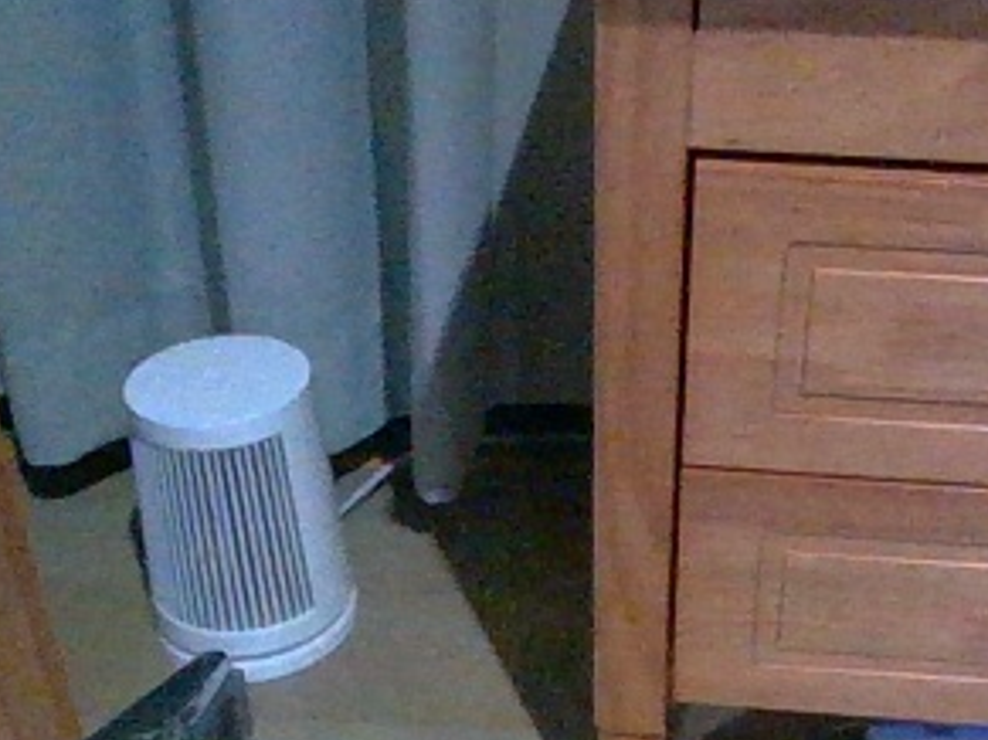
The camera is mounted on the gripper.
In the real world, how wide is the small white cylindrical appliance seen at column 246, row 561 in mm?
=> around 115 millimeters
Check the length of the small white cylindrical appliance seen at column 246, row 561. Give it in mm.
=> around 219 millimeters
